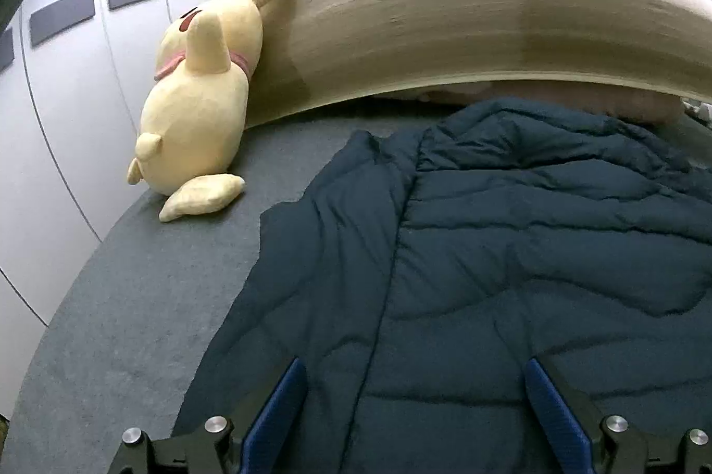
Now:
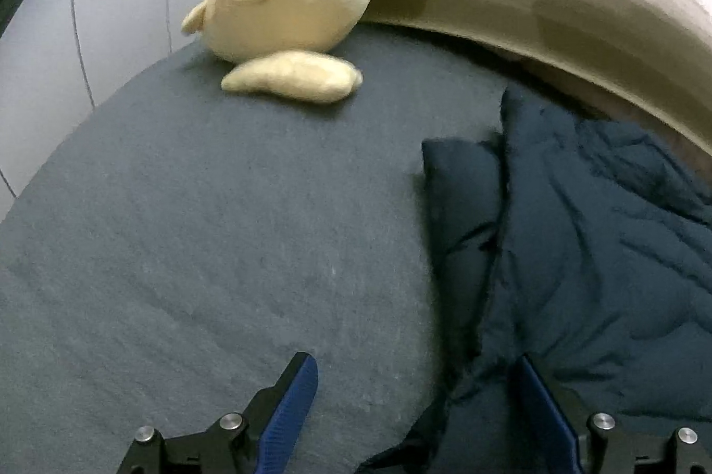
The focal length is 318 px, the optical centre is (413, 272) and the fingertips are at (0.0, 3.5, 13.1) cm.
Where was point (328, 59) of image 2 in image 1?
[211, 177]
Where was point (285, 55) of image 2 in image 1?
[187, 185]
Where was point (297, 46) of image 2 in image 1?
[196, 174]
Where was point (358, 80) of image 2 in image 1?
[238, 184]
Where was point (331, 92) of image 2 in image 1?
[213, 203]
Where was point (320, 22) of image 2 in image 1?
[203, 151]
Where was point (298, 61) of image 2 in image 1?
[192, 187]
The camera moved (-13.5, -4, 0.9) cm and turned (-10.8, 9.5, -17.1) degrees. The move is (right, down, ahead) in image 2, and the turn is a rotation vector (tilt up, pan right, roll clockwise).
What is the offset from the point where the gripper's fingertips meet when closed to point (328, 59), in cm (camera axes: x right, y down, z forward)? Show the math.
In image 1: (211, 177)
Lens distortion: too large to triangulate
Estimated depth ≈ 19.9 cm
Right of the camera ≈ -6.6 cm
Down from the camera ≈ -16.5 cm
Offset = (right, down, depth) - fingertips = (-6.6, -16.5, 19.9) - (0.0, 3.5, 13.1) = (-6.6, -20.0, 6.8) cm
Between the fingers? no
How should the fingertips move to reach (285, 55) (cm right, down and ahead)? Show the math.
In image 1: (187, 185)
Lens distortion: too large to triangulate
Estimated depth ≈ 18.9 cm
Right of the camera ≈ -9.9 cm
Down from the camera ≈ -16.8 cm
Offset = (right, down, depth) - fingertips = (-9.9, -16.8, 18.9) - (0.0, 3.5, 13.1) = (-9.9, -20.3, 5.8) cm
Between the fingers? no
